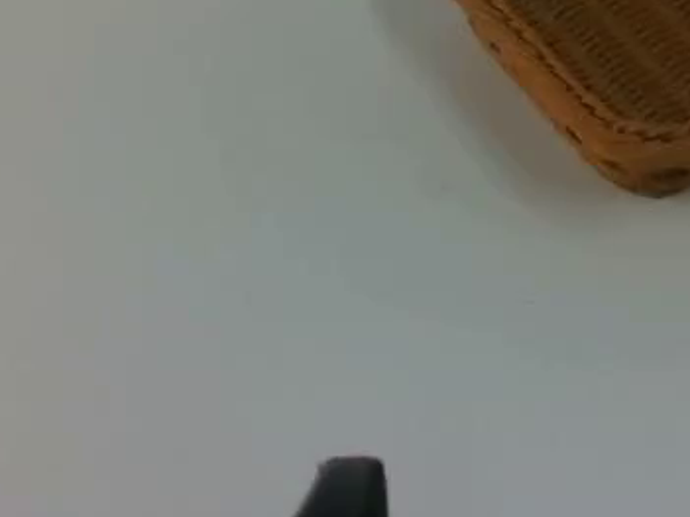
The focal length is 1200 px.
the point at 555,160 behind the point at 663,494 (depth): 10 cm
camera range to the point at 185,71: 61 cm
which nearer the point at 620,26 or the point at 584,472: The point at 584,472
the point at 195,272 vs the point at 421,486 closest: The point at 421,486
